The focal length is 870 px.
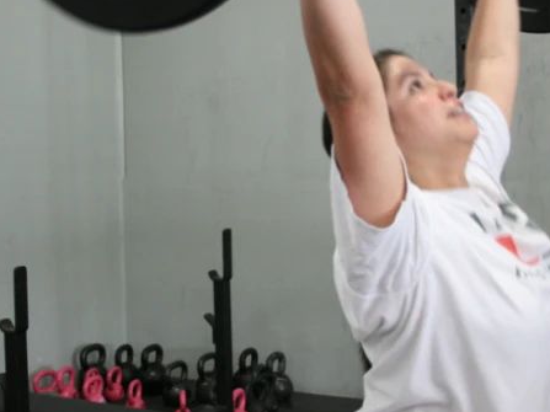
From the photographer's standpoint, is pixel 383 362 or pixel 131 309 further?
pixel 131 309

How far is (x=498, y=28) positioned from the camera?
1.55 metres

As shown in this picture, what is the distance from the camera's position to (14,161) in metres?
3.45

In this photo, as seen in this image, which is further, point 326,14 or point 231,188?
point 231,188

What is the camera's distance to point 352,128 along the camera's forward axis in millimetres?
1014

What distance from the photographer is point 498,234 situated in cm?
118

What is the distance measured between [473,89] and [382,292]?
62cm

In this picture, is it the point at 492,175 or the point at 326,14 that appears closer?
the point at 326,14

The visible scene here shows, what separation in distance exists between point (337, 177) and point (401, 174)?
0.26 feet

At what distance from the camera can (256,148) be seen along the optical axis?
3.81 metres

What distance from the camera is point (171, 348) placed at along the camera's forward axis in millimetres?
4068

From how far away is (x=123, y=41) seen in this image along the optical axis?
4.06m

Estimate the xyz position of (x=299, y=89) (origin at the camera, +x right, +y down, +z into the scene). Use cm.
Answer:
(11, -50, 371)

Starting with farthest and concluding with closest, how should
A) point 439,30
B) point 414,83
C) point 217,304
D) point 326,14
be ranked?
1. point 439,30
2. point 217,304
3. point 414,83
4. point 326,14

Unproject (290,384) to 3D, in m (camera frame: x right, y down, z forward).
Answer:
(0.07, 0.76, 3.73)

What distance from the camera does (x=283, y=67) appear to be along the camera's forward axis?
147 inches

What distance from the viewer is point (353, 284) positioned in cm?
108

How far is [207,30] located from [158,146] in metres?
0.58

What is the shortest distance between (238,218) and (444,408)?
9.27 feet

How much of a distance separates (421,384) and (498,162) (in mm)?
521

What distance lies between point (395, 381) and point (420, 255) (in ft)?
0.56

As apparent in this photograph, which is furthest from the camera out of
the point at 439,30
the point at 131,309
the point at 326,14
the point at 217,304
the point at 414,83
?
the point at 131,309

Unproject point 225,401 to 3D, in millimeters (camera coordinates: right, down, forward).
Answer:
(-156, 618, 2771)
